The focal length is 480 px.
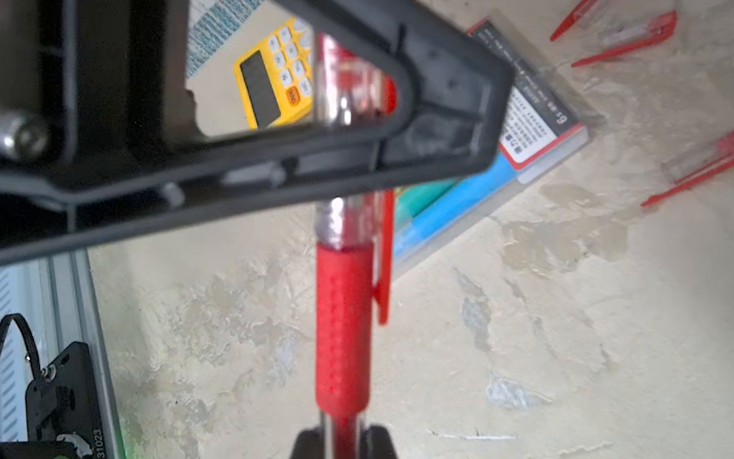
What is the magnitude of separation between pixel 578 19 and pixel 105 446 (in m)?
0.418

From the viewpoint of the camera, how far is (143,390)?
0.359 metres

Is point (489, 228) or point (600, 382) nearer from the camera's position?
point (600, 382)

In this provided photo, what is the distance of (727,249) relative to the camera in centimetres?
22.1

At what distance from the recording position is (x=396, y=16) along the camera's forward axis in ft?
0.231

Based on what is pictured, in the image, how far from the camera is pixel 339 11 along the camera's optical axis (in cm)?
7.1

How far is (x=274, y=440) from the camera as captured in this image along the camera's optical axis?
0.297 meters

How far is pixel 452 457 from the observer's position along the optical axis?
0.819ft

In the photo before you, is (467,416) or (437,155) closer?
(437,155)

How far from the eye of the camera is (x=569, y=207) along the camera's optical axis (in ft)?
0.839

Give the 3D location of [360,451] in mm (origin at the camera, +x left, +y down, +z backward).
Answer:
(2, 37, -91)

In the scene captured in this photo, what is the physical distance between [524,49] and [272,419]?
0.849 feet

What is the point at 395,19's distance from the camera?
71 mm

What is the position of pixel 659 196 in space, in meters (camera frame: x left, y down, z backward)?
(-0.139, -0.016, -0.239)

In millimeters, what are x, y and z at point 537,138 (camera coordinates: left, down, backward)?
(-88, -45, -255)

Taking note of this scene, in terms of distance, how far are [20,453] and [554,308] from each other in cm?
34.2

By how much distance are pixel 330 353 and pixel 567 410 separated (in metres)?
0.186

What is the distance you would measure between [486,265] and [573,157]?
0.230 ft

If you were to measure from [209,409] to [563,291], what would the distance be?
0.758 feet

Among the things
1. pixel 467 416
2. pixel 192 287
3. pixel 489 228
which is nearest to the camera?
pixel 467 416

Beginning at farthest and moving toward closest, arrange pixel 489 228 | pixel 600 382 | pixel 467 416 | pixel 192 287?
pixel 192 287 → pixel 489 228 → pixel 467 416 → pixel 600 382

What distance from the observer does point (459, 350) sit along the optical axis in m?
0.262

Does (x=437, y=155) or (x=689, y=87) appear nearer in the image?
(x=437, y=155)
